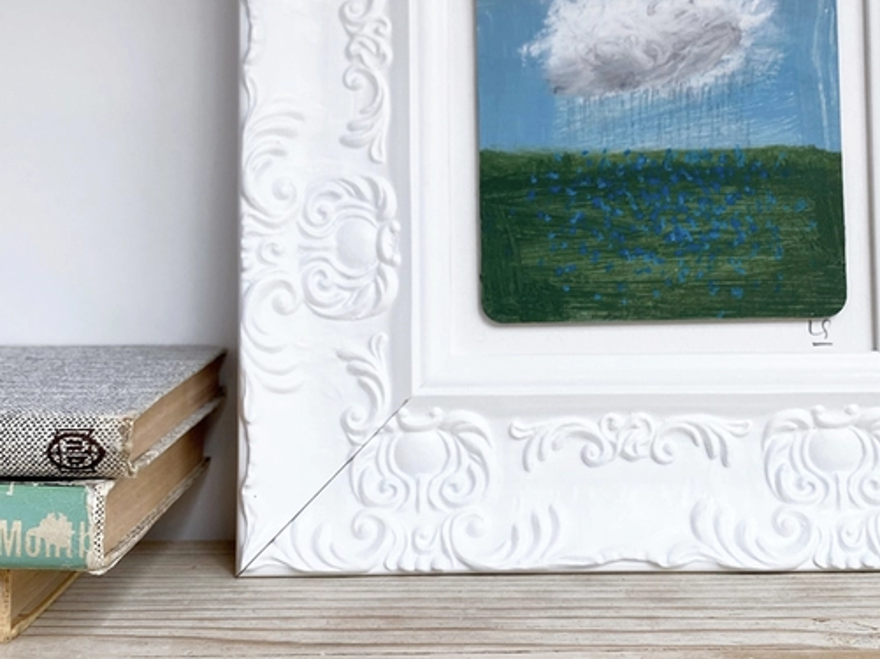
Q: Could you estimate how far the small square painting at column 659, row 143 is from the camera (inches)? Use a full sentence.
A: From the lens, the small square painting at column 659, row 143 is about 14.0 in away.
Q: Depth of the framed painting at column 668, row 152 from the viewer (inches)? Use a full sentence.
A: Measured from the camera, the framed painting at column 668, row 152 is 14.0 in away.
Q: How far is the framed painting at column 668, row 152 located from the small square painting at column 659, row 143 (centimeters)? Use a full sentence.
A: In the real scene, the framed painting at column 668, row 152 and the small square painting at column 659, row 143 are separated by 0.3 cm, point to point.
